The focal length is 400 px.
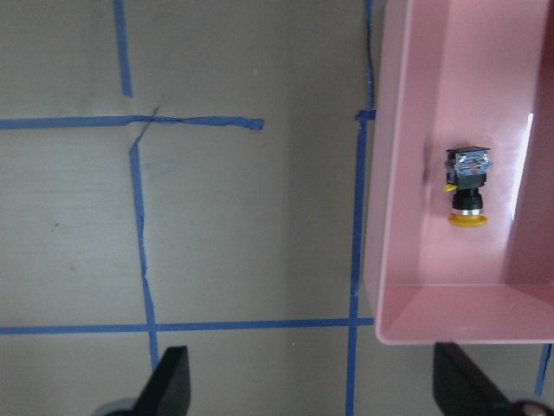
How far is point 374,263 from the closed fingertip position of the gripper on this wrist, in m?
0.24

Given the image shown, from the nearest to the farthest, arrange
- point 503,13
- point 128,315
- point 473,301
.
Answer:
point 503,13, point 473,301, point 128,315

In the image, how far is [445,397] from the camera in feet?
0.45

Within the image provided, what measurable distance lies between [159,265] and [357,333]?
248 millimetres

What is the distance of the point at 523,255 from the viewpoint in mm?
455

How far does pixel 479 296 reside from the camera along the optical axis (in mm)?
444

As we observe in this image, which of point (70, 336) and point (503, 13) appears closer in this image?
point (503, 13)

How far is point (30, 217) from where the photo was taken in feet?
1.44

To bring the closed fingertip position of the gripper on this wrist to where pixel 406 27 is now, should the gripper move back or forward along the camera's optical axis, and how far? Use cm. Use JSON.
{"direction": "forward", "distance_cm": 15.1}

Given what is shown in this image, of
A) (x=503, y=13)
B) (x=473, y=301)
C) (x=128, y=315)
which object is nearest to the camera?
(x=503, y=13)

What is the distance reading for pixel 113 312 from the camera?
47.2 cm

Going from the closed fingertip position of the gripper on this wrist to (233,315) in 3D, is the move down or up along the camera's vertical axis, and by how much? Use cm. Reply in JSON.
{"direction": "down", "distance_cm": 7.0}

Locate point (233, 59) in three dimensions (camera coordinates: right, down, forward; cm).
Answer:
(-4.9, -14.5, 39.7)

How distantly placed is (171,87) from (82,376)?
0.37m

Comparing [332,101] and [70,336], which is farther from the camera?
[70,336]

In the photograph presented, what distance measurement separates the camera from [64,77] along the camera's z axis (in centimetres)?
40.0

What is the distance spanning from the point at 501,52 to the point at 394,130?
172 millimetres

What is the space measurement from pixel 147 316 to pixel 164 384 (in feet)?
1.27

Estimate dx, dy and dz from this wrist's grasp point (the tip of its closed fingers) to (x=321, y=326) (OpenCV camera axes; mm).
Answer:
(36, 85, 321)

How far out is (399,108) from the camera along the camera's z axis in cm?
31.7

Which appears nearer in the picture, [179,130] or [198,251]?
[179,130]

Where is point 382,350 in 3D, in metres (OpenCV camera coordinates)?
(0.123, 0.178, 0.491)

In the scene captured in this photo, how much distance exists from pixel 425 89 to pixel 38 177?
1.365 feet

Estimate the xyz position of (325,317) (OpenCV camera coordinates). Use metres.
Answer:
(0.051, 0.134, 0.477)

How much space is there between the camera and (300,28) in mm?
390

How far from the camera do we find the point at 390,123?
1.097 ft

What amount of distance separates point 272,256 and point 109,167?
0.659ft
